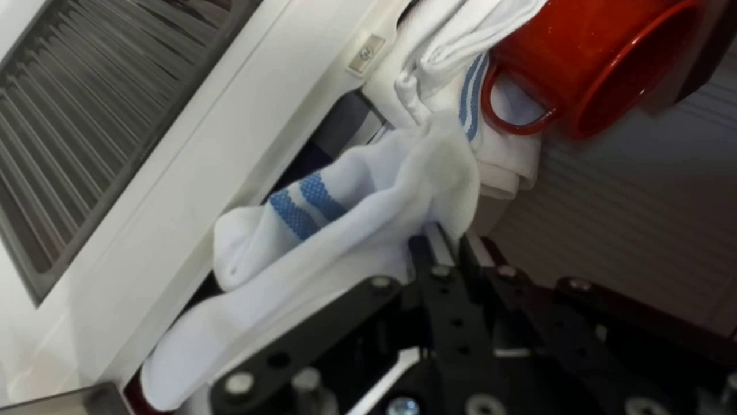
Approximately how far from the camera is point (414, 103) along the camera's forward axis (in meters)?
0.242

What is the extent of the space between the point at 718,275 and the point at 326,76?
394mm

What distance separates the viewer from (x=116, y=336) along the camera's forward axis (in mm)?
196

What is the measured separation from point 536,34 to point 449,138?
0.147m

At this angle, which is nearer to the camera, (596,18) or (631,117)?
(596,18)

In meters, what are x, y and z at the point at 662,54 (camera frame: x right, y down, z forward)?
(0.179, -0.095, 0.259)

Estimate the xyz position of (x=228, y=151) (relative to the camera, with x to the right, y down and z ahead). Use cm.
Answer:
(-6.8, -2.8, 20.4)

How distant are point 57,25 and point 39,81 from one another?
4.4 cm

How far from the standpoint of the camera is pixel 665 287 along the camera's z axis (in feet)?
1.267

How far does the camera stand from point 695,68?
27.8 cm

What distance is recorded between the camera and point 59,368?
204 mm

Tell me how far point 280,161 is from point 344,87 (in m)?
0.047

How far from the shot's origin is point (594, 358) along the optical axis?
8.7cm

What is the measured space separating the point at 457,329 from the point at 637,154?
0.407m

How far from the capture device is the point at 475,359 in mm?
86

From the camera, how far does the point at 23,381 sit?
0.694 ft

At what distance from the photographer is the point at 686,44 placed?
249 mm

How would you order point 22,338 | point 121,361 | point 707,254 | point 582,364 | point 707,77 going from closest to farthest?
point 582,364 → point 121,361 → point 22,338 → point 707,77 → point 707,254

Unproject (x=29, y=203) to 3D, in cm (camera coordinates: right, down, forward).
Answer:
(-21.1, -0.4, 26.2)

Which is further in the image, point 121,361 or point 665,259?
point 665,259

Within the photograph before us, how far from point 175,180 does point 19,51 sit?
220 millimetres

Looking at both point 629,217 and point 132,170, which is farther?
point 629,217

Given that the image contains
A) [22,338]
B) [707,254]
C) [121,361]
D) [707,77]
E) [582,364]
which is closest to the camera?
[582,364]
